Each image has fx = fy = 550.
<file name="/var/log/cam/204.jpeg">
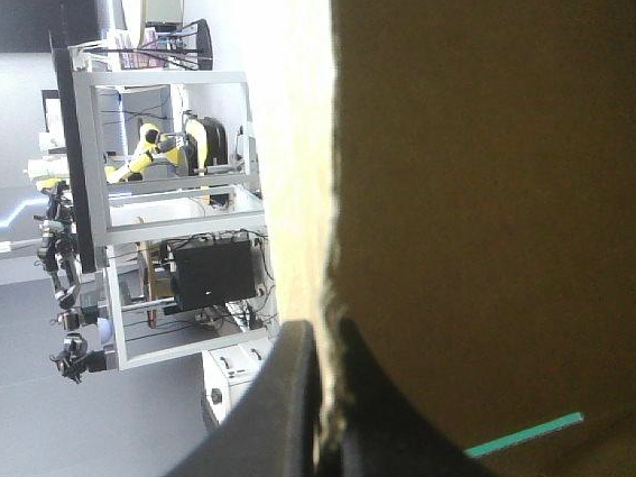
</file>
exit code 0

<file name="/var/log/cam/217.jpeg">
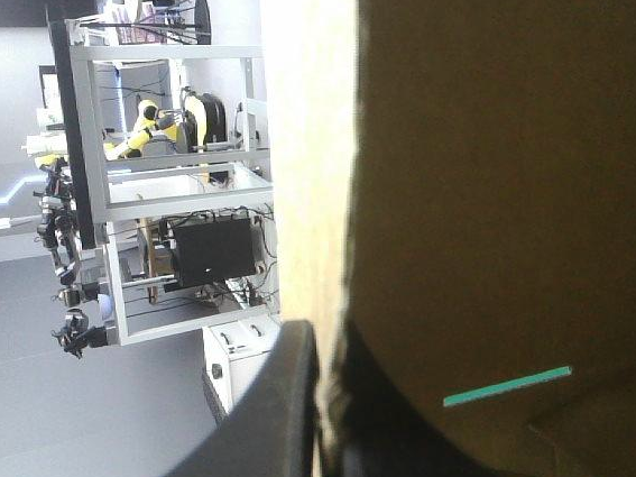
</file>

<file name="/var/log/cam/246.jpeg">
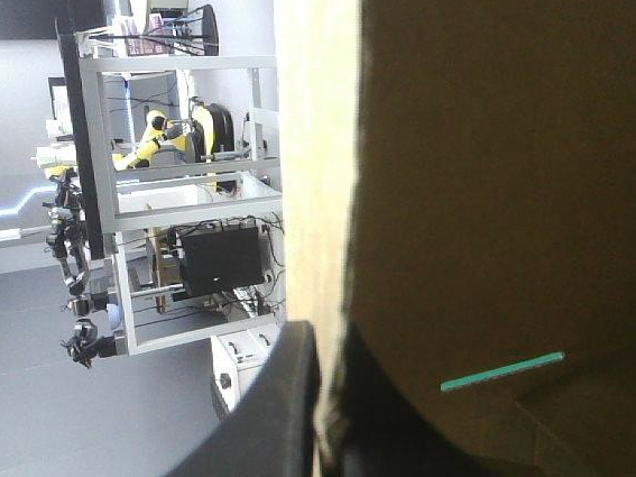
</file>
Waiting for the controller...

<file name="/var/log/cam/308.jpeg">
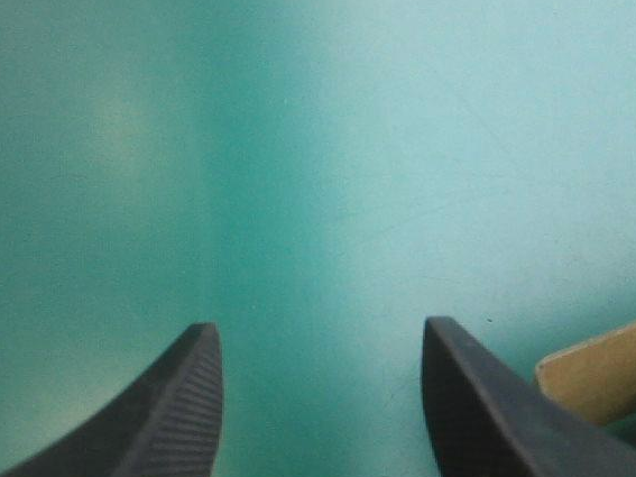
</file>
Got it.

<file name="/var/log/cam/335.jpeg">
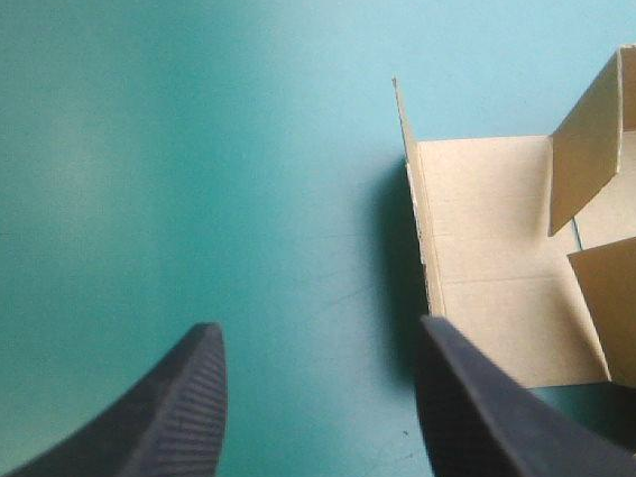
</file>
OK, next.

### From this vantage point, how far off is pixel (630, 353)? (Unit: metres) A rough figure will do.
0.3

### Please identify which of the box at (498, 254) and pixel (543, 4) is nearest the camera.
box at (498, 254)

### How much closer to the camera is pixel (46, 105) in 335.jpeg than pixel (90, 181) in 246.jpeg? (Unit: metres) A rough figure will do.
1.1

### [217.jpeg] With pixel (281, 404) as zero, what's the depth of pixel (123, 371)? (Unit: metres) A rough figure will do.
2.7

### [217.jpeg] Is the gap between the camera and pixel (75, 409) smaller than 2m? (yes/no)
no

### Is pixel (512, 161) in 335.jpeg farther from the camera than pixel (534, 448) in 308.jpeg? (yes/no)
yes

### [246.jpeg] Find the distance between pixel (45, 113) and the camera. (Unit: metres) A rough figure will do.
3.8

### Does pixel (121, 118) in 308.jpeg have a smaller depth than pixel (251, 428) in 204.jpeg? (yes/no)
no

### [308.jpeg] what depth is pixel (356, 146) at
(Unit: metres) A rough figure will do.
0.4

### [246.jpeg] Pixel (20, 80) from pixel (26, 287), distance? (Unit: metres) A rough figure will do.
1.4

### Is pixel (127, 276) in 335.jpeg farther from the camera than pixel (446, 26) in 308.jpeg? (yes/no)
no

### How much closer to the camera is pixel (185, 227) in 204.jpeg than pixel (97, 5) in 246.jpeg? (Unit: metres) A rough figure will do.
1.9

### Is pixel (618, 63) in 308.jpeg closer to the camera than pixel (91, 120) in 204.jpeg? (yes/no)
yes

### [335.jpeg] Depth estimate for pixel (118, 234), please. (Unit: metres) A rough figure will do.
0.4

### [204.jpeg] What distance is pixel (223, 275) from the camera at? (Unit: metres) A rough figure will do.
2.9

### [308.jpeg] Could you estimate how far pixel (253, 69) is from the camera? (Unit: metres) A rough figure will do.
0.4

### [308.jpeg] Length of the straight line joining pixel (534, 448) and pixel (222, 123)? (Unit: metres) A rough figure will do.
0.4

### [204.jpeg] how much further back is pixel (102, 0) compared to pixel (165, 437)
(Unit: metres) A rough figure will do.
1.2

